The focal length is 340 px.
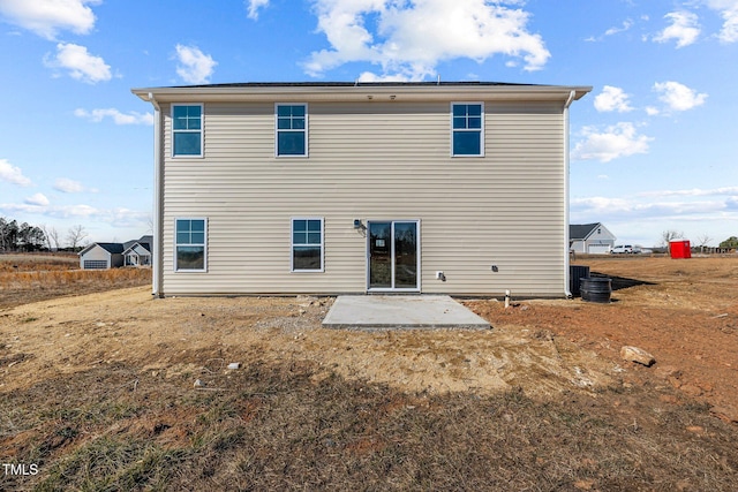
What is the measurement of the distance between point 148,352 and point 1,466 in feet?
7.98

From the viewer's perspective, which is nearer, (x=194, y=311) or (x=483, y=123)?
(x=194, y=311)

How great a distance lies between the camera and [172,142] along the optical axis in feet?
30.3

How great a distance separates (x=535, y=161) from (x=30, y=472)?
10346 mm

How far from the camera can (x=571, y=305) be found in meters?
8.01

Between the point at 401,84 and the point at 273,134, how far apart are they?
4.69 m

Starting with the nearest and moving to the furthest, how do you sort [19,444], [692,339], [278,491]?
[278,491] < [19,444] < [692,339]

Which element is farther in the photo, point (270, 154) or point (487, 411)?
point (270, 154)

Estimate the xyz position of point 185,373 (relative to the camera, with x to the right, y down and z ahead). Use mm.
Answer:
(-2192, 1525, 4098)

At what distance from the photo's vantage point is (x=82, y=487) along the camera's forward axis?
2.26 m

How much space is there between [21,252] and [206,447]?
57479 millimetres

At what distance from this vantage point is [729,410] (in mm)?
3197

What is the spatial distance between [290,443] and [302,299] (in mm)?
6268

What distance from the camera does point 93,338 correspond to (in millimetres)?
5480

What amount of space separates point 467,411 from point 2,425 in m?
4.11

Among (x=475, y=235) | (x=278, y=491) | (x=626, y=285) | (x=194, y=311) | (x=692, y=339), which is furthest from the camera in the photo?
(x=626, y=285)

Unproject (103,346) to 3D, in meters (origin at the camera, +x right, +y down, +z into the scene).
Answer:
(-3.94, 1.49, 5.10)

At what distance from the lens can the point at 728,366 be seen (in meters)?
4.15

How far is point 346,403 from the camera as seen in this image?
3377 millimetres

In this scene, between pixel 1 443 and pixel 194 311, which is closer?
pixel 1 443

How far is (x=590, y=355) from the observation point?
14.9 feet

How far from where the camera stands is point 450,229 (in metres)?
9.16

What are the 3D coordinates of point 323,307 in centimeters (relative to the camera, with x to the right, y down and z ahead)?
(-103, 138, 779)
